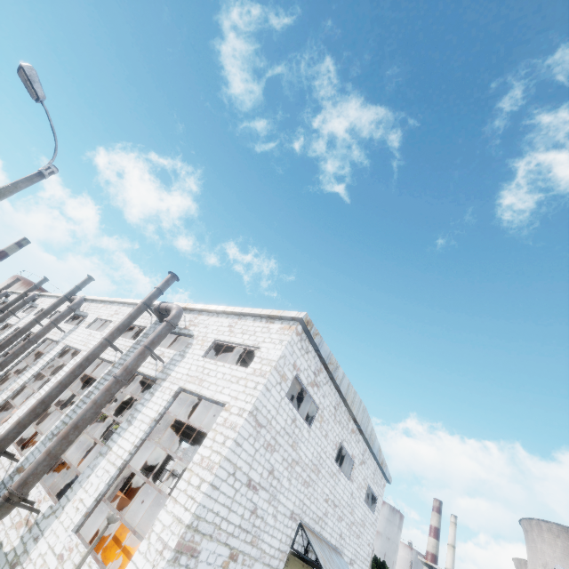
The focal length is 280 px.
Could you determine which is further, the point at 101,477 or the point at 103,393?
the point at 103,393

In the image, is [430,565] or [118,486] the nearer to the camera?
[118,486]

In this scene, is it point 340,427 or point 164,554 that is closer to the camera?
point 164,554

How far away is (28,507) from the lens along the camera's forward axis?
976cm

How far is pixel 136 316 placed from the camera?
1662 centimetres

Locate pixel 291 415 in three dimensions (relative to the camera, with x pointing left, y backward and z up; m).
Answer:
(-0.27, -11.62, -5.36)

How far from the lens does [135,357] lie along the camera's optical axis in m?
12.8

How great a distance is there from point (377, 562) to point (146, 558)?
2643 inches

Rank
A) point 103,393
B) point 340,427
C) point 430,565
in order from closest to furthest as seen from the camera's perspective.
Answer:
1. point 103,393
2. point 340,427
3. point 430,565

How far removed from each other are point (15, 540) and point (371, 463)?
1817 centimetres

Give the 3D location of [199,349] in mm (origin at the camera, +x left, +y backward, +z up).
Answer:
(3975, -13320, -3060)

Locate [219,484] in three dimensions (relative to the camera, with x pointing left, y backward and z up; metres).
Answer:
(1.97, -8.59, -6.05)

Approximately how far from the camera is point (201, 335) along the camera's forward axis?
556 inches

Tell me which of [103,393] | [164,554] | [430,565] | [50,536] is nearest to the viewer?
[164,554]

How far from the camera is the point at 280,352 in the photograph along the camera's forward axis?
11.1m

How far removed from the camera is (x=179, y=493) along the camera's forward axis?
8.43m

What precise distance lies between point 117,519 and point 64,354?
18.8 m

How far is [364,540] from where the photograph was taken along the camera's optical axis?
1845cm

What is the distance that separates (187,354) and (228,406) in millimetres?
4366

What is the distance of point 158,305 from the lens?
15.7 m

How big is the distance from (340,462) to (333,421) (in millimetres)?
12336

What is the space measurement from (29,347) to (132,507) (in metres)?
14.8

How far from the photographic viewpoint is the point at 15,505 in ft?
31.1
